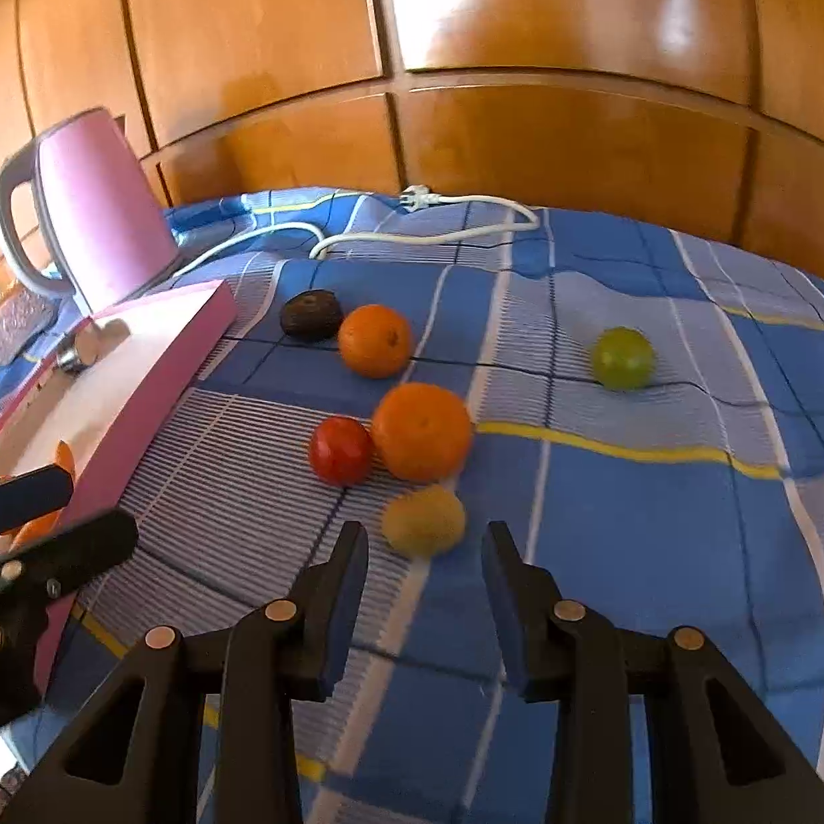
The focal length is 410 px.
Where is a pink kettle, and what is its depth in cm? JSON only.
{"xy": [108, 239], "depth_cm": 30.0}
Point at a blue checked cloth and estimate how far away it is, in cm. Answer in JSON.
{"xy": [771, 497], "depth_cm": 13.6}
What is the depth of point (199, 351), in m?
0.238
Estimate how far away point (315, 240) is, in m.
0.383
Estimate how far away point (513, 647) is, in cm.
7.4
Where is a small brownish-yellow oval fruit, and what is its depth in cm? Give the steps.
Location: (423, 524)
Edges: (384, 536), (464, 509)
Apparent span = sqrt((464 - 384)^2 + (536 - 509)^2) = 84 px
Actual span: about 3.0 cm
Depth = focal length * actual span / apparent span = 410 * 3.0 / 84 = 14.6 cm
